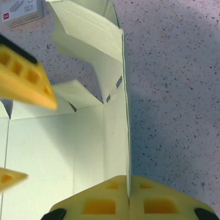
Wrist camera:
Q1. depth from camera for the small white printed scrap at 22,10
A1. 0.29m

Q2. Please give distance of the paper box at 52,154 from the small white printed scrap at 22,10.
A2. 0.20m

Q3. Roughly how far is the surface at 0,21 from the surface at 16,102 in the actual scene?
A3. 0.14m

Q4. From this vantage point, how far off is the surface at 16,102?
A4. 0.27m

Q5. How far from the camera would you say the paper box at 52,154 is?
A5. 0.25m

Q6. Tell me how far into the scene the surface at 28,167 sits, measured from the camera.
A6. 0.25m

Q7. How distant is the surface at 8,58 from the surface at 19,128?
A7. 0.13m

